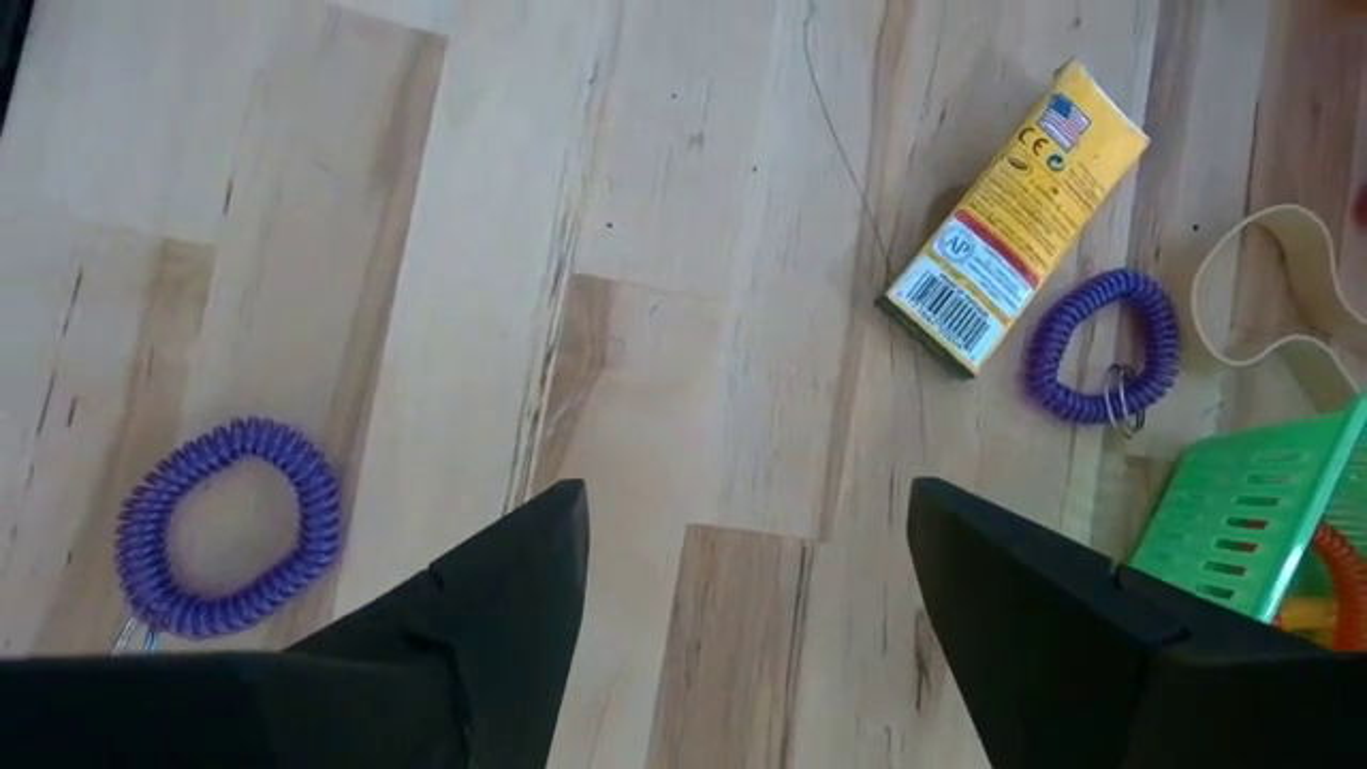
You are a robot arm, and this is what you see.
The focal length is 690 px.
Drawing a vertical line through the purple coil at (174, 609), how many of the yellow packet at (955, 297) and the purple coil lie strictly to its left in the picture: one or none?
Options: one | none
none

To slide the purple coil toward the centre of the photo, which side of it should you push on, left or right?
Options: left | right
left

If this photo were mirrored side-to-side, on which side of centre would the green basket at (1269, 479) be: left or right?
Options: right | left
left

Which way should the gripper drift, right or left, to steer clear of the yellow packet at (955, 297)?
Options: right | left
left

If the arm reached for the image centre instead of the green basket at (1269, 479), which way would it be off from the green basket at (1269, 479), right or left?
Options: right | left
left

